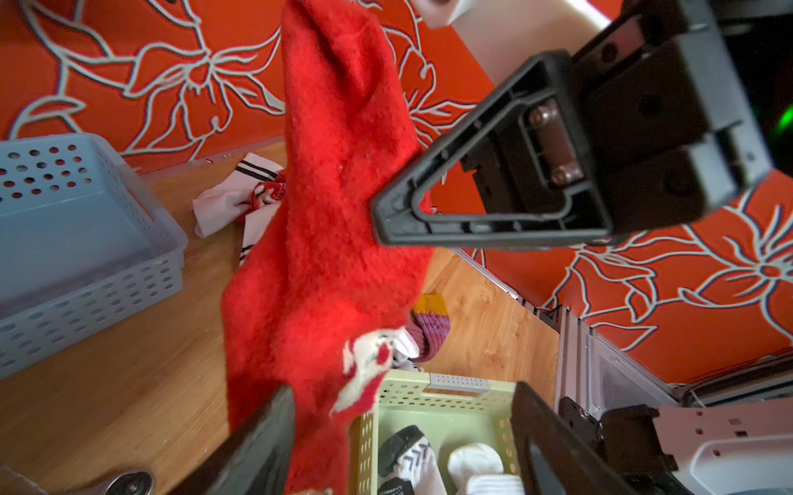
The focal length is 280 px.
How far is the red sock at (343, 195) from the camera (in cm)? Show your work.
Actual size ≈ 12.9 cm
Opposite edges: (295, 424), (380, 26)
Size in the image = √((380 − 295)² + (424 − 26)²) = 407 px
Distance = focal length × actual size ÷ size in the image = 280 × 12.9 ÷ 407 = 8.9 cm
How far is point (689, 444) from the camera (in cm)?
27.2
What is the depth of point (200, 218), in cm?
37.8
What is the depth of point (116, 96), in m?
0.371
